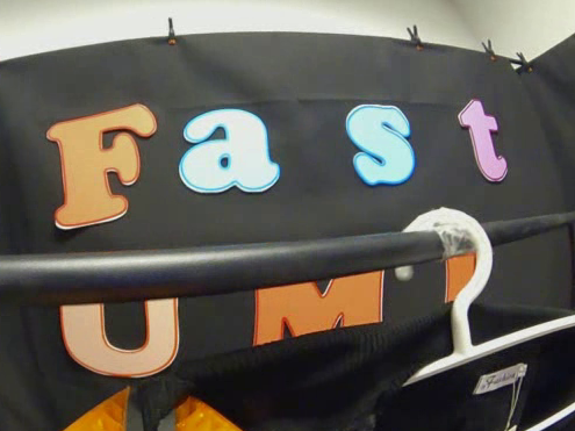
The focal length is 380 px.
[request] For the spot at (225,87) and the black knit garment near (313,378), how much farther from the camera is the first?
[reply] 80.4 cm
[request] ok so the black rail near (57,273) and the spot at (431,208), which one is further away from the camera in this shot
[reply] the spot at (431,208)
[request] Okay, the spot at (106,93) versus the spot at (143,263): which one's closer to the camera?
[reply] the spot at (143,263)
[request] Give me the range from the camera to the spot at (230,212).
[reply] 82.7 cm
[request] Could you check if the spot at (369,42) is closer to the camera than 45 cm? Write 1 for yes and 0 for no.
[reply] 0
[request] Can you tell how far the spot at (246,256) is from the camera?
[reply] 12.7 cm
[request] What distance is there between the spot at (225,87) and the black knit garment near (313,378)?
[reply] 94.7 cm
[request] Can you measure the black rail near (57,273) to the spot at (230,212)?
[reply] 73.8 cm
